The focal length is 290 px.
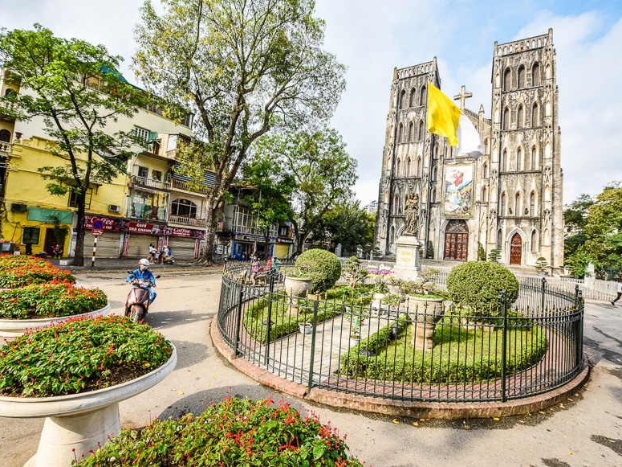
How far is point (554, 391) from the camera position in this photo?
5061 millimetres

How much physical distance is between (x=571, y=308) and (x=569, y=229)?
4869cm

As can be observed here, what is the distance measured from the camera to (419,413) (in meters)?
4.16

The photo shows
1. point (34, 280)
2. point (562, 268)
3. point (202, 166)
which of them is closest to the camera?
point (34, 280)

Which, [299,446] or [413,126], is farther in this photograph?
[413,126]

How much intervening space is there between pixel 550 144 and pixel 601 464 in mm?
36812

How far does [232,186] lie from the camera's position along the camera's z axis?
3099cm

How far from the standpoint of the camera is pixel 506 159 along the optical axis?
1304 inches

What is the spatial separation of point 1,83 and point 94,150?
46.8 feet

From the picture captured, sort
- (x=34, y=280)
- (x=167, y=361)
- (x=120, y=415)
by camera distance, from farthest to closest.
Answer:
(x=34, y=280), (x=120, y=415), (x=167, y=361)

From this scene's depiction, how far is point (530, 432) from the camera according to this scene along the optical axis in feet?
13.2

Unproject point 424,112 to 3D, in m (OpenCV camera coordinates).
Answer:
(14.37, -15.30, 37.19)

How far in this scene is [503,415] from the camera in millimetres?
4357

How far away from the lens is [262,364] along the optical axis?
17.6ft

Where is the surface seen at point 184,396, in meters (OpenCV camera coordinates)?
(-1.85, 2.38, 4.26)

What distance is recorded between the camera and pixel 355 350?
5.51 m

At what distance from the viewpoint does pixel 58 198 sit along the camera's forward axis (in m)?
21.1

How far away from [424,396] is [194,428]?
3.69m

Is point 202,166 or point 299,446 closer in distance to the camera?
point 299,446

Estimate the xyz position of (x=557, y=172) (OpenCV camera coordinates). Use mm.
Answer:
(25190, -6237, 30311)

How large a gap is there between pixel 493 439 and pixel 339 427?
197 centimetres

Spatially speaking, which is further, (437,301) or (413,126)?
(413,126)

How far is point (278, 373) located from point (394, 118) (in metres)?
39.4
